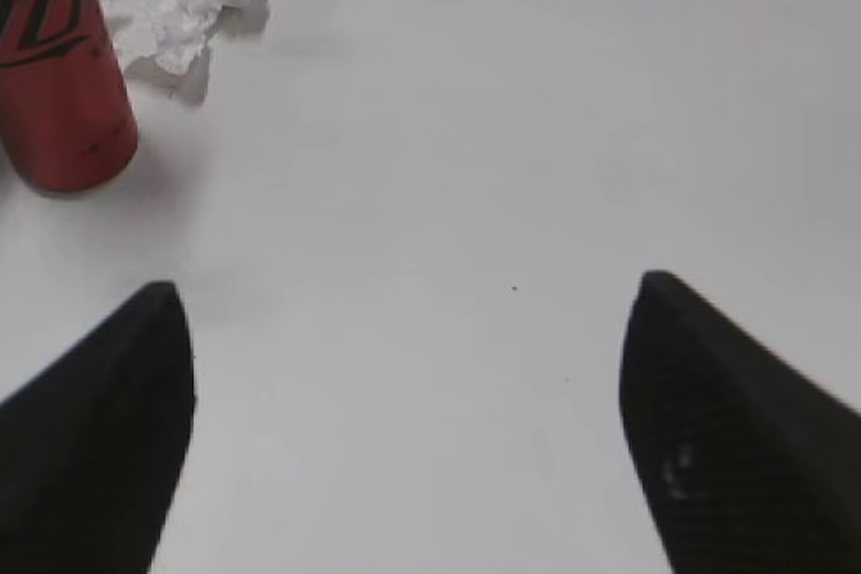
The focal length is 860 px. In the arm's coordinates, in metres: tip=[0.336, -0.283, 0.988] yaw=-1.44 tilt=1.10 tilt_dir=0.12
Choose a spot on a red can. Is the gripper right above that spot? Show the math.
Red can: at (18, 16)
Going straight down, the gripper lands: below the picture
Error right in the picture ≈ -0.133 m
Error up in the picture ≈ 0.178 m
Picture right, in the arm's axes = (cos(yaw), sin(yaw)) = (cos(-1.44), sin(-1.44)) = (0.130, -0.991)
Picture up, in the arm's axes = (-sin(yaw), cos(yaw)) = (0.991, 0.130)
Move = error right × picture right + error up × picture up = -0.133 × (0.130, -0.991) + 0.178 × (0.991, 0.130) = (0.159, 0.155) m
Goal = tip + move = (0.336, -0.283) + (0.159, 0.155) = (0.495, -0.128) m
Distance to move = √(0.159² + 0.155²) = 0.222 m
Lined up (within 0.02 m)? 0.222 ≥ 0.02, so no
